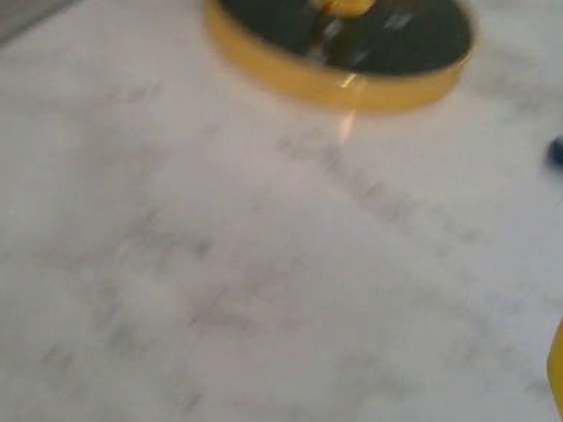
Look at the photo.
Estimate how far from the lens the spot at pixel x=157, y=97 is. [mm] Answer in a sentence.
Measured from the camera, the spot at pixel x=157, y=97 is 257 mm away.

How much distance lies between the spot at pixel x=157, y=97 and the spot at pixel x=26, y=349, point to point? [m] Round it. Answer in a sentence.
Taking depth into account, the spot at pixel x=157, y=97 and the spot at pixel x=26, y=349 are 0.13 m apart.

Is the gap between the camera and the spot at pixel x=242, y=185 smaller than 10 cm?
Nope

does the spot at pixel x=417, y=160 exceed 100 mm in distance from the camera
Yep

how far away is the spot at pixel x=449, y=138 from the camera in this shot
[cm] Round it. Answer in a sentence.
The spot at pixel x=449, y=138 lies at roughly 28 cm from the camera.

